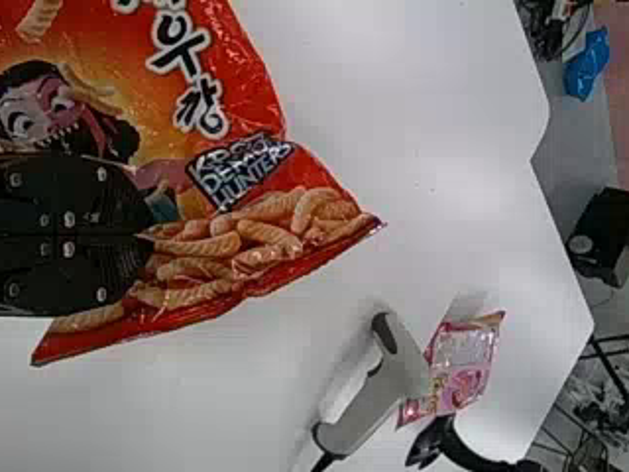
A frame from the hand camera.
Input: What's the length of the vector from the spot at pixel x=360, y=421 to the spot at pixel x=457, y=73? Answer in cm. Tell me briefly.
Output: My estimate is 38 cm.
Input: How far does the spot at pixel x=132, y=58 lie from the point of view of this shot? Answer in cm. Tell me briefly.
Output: Around 24 cm.
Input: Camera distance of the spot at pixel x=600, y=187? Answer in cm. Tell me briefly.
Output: The depth is 334 cm.
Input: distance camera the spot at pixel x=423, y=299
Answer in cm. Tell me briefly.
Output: Around 56 cm.
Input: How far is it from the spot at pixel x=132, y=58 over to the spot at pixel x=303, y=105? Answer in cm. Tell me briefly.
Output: Estimated: 13 cm.
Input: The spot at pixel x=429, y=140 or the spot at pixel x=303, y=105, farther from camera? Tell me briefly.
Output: It's the spot at pixel x=429, y=140.
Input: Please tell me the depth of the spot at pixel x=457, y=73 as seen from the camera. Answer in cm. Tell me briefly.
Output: Roughly 45 cm from the viewpoint.
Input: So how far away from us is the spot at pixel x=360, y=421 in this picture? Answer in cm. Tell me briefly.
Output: It's 46 cm away.
